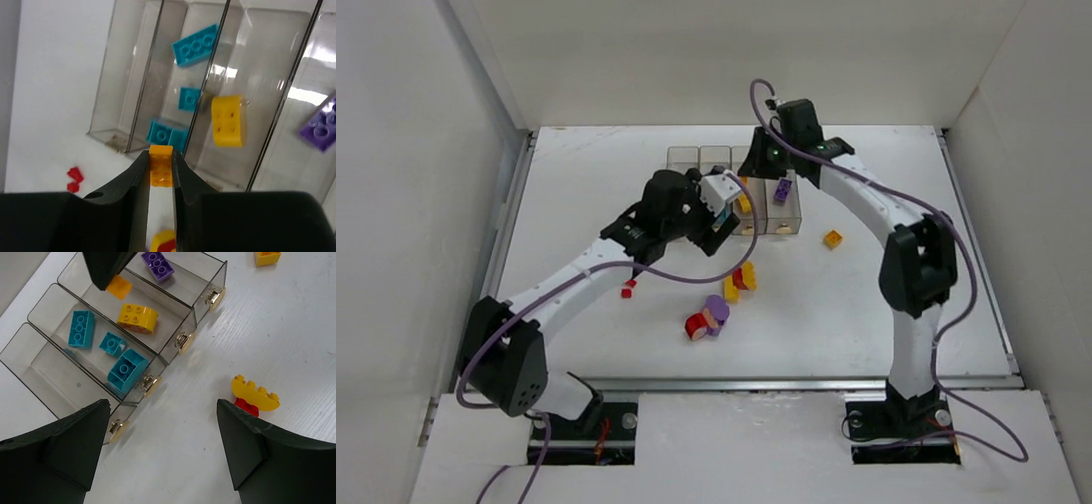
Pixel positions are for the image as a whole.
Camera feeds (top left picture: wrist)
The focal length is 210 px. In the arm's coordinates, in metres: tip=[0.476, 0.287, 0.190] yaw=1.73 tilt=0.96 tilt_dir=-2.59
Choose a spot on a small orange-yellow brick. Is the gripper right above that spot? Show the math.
Small orange-yellow brick: at (160, 167)
Going straight down, the gripper lands at: (161, 154)
Error right in the image ~ 0.001 m
Error up in the image ~ -0.009 m
Image right, in the arm's axes = (cos(yaw), sin(yaw)) = (cos(1.73), sin(1.73)) = (-0.159, 0.987)
Image up, in the arm's axes = (-sin(yaw), cos(yaw)) = (-0.987, -0.159)
Move = error right * image right + error up * image up = 0.001 * (-0.159, 0.987) + (-0.009) * (-0.987, -0.159) = (0.009, 0.002) m
Goal = tip + move = (0.476, 0.287) + (0.009, 0.002) = (0.485, 0.289) m
Distance to move = sqrt(0.009**2 + 0.002**2) = 0.009 m
Lined up (within 0.02 m)? 0.009 < 0.02, so yes
